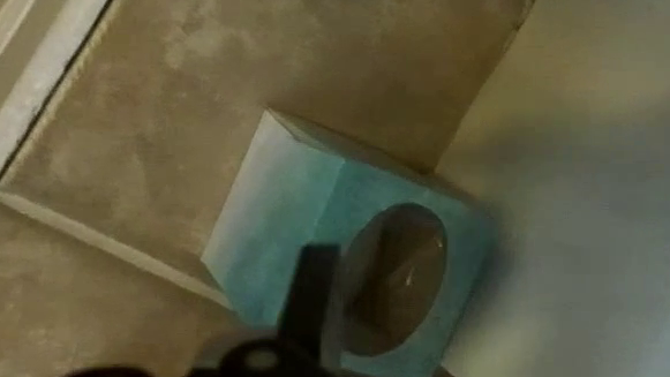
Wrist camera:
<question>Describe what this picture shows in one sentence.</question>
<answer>A teal and white box with an oval opening sits on a brown tiled surface, with part of a black gripper blurred at the bottom edge.</answer>
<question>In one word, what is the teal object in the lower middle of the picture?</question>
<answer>Box</answer>
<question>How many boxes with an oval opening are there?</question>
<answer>There is one box with an oval opening.</answer>
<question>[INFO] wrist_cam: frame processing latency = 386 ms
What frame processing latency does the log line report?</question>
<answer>386 ms</answer>
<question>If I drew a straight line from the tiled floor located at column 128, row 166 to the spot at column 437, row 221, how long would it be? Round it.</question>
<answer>19 centimeters</answer>
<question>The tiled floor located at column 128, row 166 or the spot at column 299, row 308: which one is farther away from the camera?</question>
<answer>the tiled floor located at column 128, row 166</answer>
